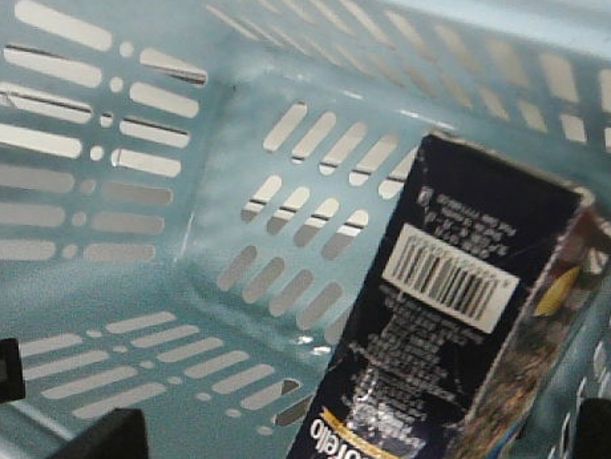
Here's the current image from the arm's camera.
Can you tell me if the blue biscuit pack is right or left of the basket at (169, 170) in this shot?
right
Which way does the blue biscuit pack need to move relative to the camera to reach the basket at (169, 170), farther or closer?
farther
For moving the blue biscuit pack to the basket at (169, 170), state the direction in the image: up or down.
up
